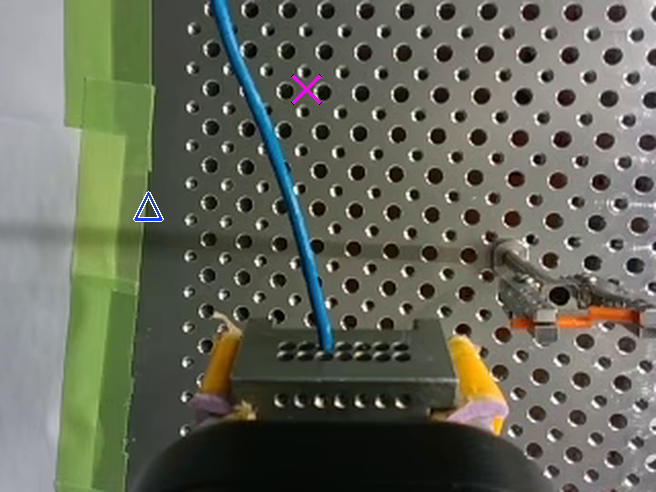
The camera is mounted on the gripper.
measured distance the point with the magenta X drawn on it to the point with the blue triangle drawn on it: 11 centimetres
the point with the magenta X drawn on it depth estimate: 32 centimetres
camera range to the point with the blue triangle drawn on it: 34 centimetres
